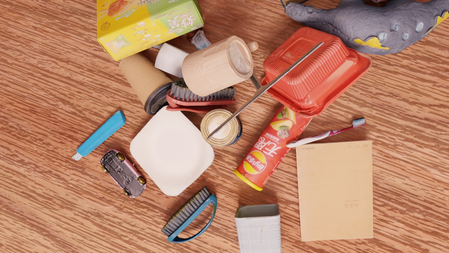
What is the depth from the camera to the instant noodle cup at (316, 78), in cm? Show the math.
Opposite edges: (274, 98), (340, 39)
Actual size across the view ≈ 16.8 cm
Size in pixels = √((340 - 274)² + (98 - 39)²) = 89 px
Focal length ≈ 320 px
Depth = focal length × actual size / size in pixels = 320 × 16.8 / 89 = 60.4 cm
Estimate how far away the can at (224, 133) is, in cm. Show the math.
Opposite edges: (200, 128), (242, 128)
Actual size across the view ≈ 8.7 cm
Size in pixels = 242 - 200 = 42 px
Depth = focal length × actual size / size in pixels = 320 × 8.7 / 42 = 66.3 cm
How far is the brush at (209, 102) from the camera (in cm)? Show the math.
Opposite edges: (166, 94), (235, 100)
Actual size across the view ≈ 14.3 cm
Size in pixels = √((235 - 166)² + (100 - 94)²) = 69 px
Depth = focal length × actual size / size in pixels = 320 × 14.3 / 69 = 66.3 cm
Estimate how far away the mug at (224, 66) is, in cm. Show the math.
Opposite edges: (183, 77), (258, 47)
Actual size across the view ≈ 14.9 cm
Size in pixels = √((258 - 183)² + (77 - 47)²) = 81 px
Depth = focal length × actual size / size in pixels = 320 × 14.9 / 81 = 58.9 cm
